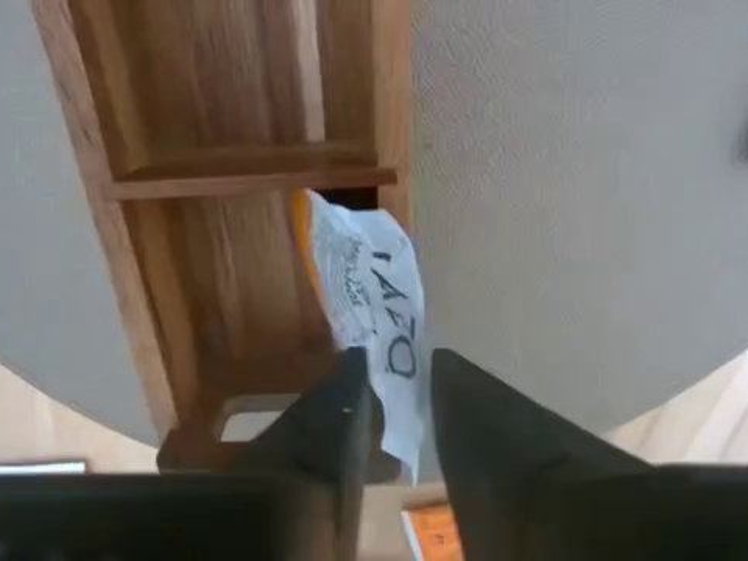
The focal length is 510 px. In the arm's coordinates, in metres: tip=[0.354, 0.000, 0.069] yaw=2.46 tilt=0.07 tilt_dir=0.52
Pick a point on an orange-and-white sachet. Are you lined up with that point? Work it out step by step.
Orange-and-white sachet: at (368, 289)
Going straight down, the gripper lands at: (405, 369)
Error right in the image ≈ -0.008 m
Error up in the image ≈ 0.015 m
Image right, in the arm's axes = (cos(yaw), sin(yaw)) = (cos(2.46), sin(2.46)) = (-0.777, 0.630)
Image up, in the arm's axes = (-sin(yaw), cos(yaw)) = (-0.630, -0.777)
Move = error right × image right + error up × image up = -0.008 × (-0.777, 0.630) + 0.015 × (-0.630, -0.777) = (-0.003, -0.017) m
New position = tip + move = (0.354, 0.000) + (-0.003, -0.017) = (0.351, -0.017) m
Length of the move = √((-0.003)² + (-0.017)²) = 0.017 m
Lined up (within 0.02 m)? 0.017 < 0.02, so yes
